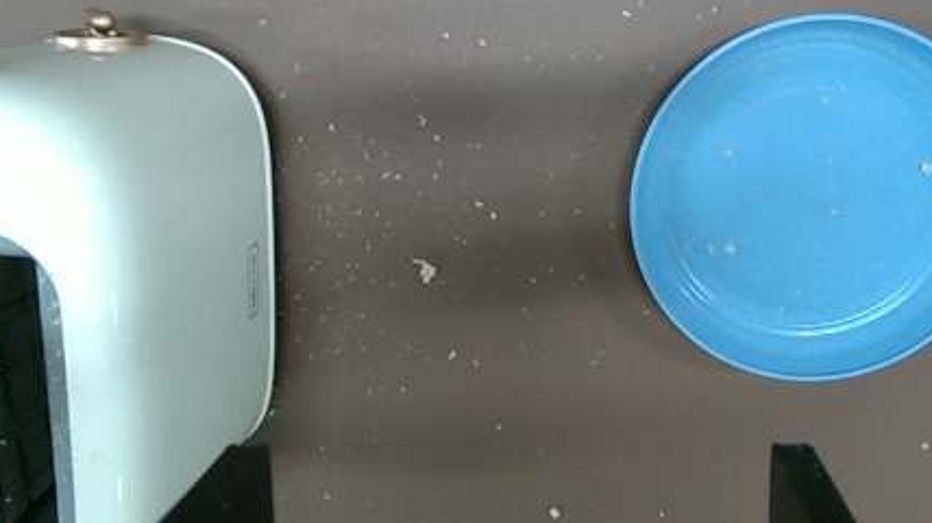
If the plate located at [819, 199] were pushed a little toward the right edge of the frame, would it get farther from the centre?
yes

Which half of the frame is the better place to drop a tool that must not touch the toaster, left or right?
right

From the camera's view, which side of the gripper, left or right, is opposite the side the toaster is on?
right

